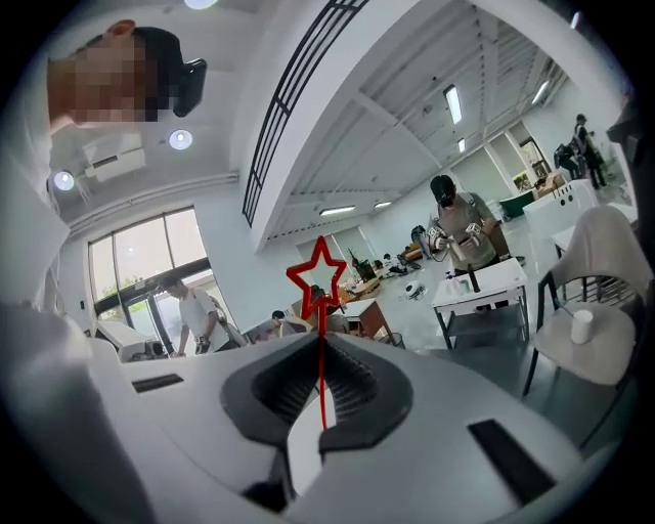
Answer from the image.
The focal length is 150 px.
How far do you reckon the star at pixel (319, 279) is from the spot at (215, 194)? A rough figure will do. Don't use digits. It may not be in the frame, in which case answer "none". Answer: thirteen feet
